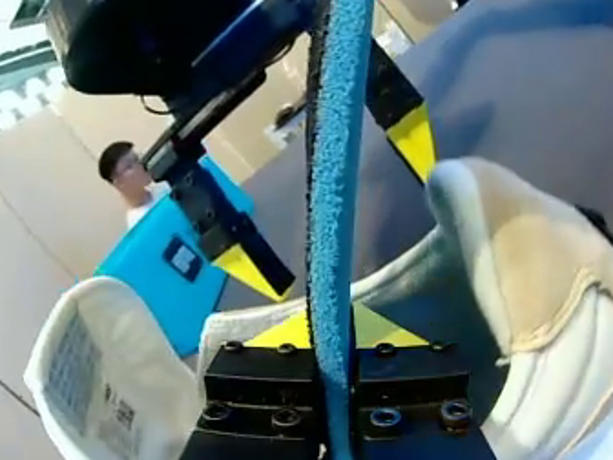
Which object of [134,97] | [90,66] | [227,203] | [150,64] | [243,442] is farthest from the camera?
[134,97]

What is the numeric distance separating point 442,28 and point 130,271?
0.787 metres

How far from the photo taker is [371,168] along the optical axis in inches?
18.39

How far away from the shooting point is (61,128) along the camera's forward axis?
6.841 ft

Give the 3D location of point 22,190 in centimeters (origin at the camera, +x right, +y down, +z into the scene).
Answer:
(-155.8, -12.8, 169.3)

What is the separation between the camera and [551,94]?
277mm

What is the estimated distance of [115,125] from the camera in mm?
2276

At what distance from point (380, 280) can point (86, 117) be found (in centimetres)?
260.8

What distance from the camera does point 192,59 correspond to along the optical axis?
0.156 metres

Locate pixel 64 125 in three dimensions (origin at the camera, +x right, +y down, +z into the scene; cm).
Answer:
(-161.1, -60.4, 211.8)

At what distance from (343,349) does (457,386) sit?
0.027 metres

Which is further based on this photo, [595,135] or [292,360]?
[595,135]

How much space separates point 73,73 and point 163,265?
386 mm

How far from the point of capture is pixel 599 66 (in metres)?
0.241

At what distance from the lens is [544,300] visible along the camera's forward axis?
6.8cm

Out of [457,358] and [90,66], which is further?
[90,66]

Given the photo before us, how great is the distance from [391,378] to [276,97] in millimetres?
2374

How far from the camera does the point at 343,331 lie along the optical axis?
0.278ft

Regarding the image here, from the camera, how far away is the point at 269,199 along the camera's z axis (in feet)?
2.348

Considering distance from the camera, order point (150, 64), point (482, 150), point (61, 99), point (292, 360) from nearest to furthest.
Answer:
point (292, 360)
point (150, 64)
point (482, 150)
point (61, 99)

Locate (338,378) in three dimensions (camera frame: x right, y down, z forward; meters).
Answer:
(0.007, 0.036, 0.087)

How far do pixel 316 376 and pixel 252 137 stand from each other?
2590 millimetres

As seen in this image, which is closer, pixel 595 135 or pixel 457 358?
pixel 457 358
